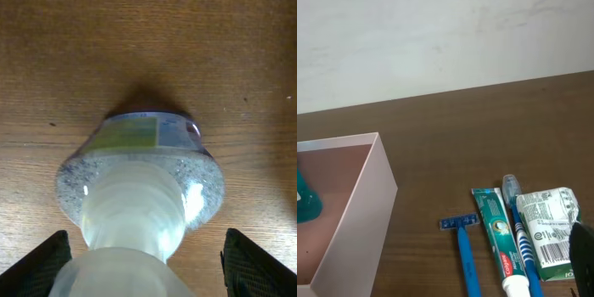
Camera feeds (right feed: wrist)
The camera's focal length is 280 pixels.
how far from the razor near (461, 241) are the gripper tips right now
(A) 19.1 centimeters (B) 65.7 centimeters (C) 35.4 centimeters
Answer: (A) 19.1 centimeters
